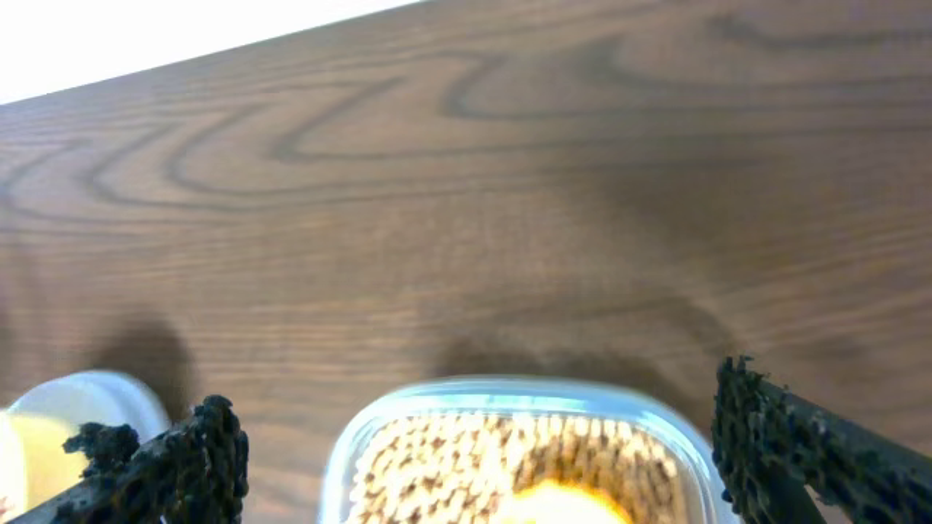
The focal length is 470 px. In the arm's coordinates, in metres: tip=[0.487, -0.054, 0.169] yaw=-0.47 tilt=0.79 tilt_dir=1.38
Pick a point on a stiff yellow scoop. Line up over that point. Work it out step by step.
Stiff yellow scoop: at (555, 502)
Going straight down, the gripper lands at: (538, 426)
Offset right in the picture: about 0.006 m
Offset up in the picture: about -0.030 m
Picture right, in the arm's axes = (cos(yaw), sin(yaw)) = (cos(-0.47), sin(-0.47)) = (0.892, -0.453)
Picture up, in the arm's axes = (-sin(yaw), cos(yaw)) = (0.453, 0.892)
Move = offset right * picture right + offset up * picture up = 0.006 * (0.892, -0.453) + (-0.030) * (0.453, 0.892) = (-0.008, -0.029) m
New position = tip + move = (0.487, -0.054) + (-0.008, -0.029) = (0.479, -0.083) m
Distance to move = sqrt((-0.008)^2 + (-0.029)^2) = 0.030 m
Lined up already (within 0.02 m)? 0.030 >= 0.02, so no
